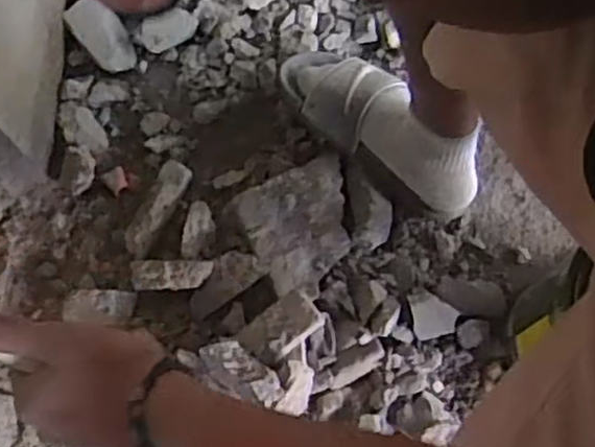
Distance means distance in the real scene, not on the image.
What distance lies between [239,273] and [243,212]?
69 millimetres

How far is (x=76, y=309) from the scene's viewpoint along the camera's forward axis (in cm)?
82.2

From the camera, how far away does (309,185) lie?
85.9cm

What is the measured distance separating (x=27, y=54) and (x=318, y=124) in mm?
330

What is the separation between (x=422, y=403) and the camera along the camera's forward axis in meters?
0.781

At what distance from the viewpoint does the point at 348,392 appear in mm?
788

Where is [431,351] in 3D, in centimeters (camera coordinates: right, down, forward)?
(14.3, 13.6, 80.9)

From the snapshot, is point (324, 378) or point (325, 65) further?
point (325, 65)

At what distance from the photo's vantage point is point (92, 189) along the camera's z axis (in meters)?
0.903

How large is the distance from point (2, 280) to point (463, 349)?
0.517m

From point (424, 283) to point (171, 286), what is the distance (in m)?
0.276

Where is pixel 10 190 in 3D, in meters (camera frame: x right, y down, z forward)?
(-0.337, -0.039, 0.894)

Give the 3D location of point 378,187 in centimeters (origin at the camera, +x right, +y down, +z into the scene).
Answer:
(9.2, -4.1, 86.7)

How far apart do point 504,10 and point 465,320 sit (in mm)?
455

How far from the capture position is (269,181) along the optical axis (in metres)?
0.865

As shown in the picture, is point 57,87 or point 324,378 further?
point 57,87

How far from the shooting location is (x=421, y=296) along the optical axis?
0.814 meters

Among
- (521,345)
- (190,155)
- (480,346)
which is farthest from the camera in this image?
(190,155)

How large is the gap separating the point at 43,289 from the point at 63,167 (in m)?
0.148

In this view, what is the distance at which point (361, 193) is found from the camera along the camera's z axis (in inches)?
33.66

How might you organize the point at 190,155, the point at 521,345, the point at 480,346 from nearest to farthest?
the point at 521,345
the point at 480,346
the point at 190,155

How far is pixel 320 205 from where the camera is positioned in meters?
0.850

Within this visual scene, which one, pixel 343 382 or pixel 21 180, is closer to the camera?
pixel 343 382
